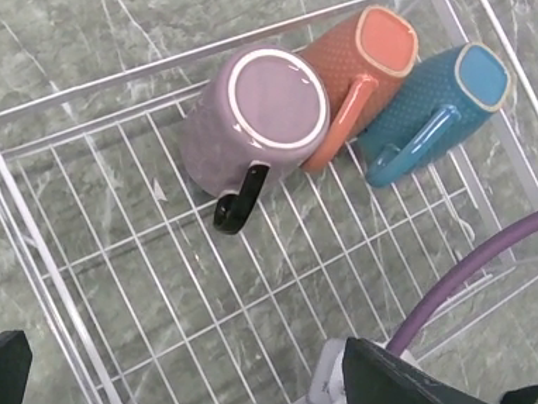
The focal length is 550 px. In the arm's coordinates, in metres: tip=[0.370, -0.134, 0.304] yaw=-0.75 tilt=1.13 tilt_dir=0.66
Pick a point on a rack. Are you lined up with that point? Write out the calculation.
Rack: at (190, 331)
Going straight down, the gripper lands at: (78, 385)
Error right in the picture ≈ 0.088 m
Error up in the picture ≈ 0.046 m
Picture right, in the arm's axes = (cos(yaw), sin(yaw)) = (cos(-0.75), sin(-0.75)) = (0.732, -0.682)
Picture up, in the arm's axes = (-sin(yaw), cos(yaw)) = (0.682, 0.732)
Move = error right * picture right + error up * picture up = 0.088 * (0.732, -0.682) + 0.046 * (0.682, 0.732) = (0.096, -0.026) m
New position = tip + move = (0.370, -0.134) + (0.096, -0.026) = (0.466, -0.160) m
Length of the move = sqrt(0.096^2 + (-0.026)^2) = 0.099 m
Lined up (within 0.02 m)? 0.099 >= 0.02, so no
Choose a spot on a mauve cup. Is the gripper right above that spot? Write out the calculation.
Mauve cup: at (259, 117)
Going straight down, the gripper lands at: (78, 385)
Error right in the picture ≈ 0.091 m
Error up in the picture ≈ 0.168 m
Picture right, in the arm's axes = (cos(yaw), sin(yaw)) = (cos(-0.75), sin(-0.75)) = (0.732, -0.682)
Picture up, in the arm's axes = (-sin(yaw), cos(yaw)) = (0.682, 0.732)
Move = error right * picture right + error up * picture up = 0.091 * (0.732, -0.682) + 0.168 * (0.682, 0.732) = (0.181, 0.061) m
New position = tip + move = (0.370, -0.134) + (0.181, 0.061) = (0.551, -0.073) m
Length of the move = sqrt(0.181^2 + 0.061^2) = 0.191 m
Lined up (within 0.02 m)? 0.191 >= 0.02, so no
